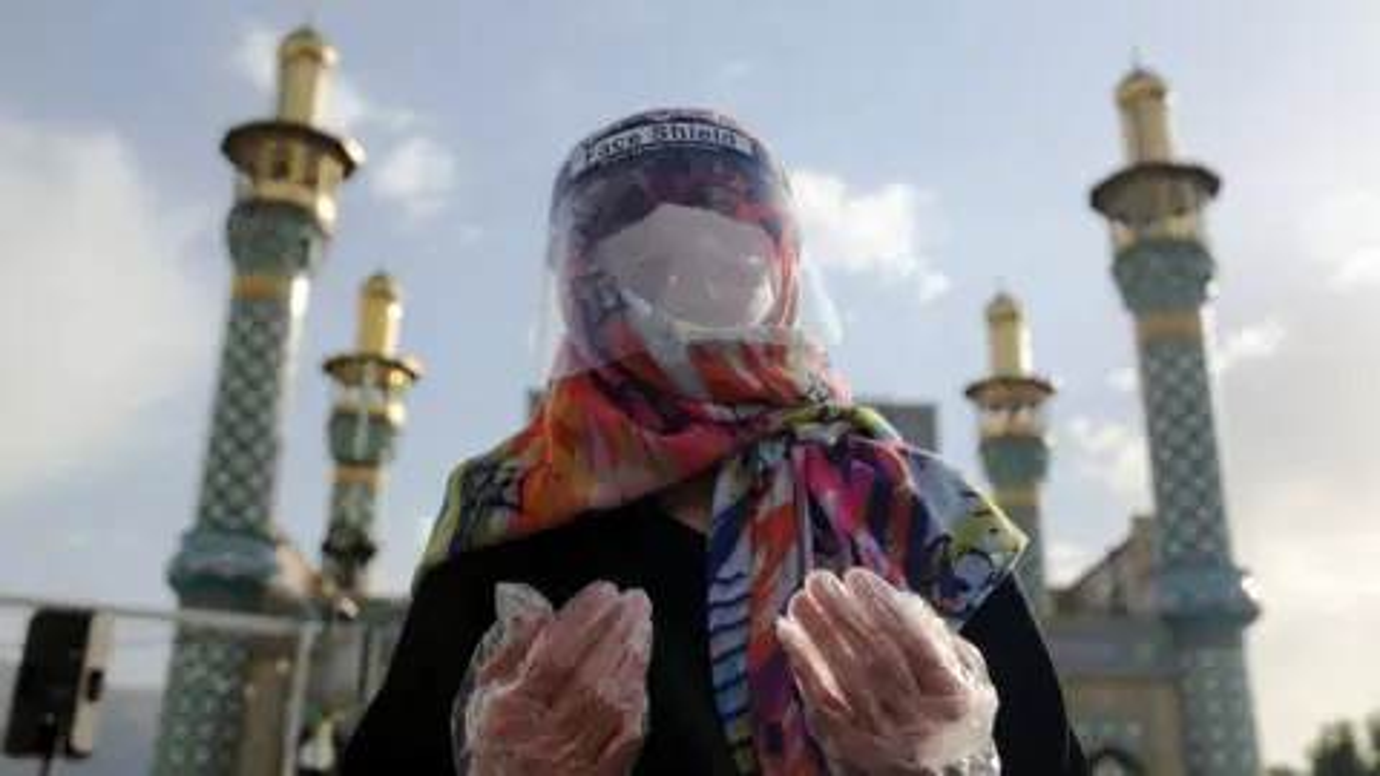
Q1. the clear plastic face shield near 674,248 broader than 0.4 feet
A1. Yes

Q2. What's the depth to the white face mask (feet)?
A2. 5.3

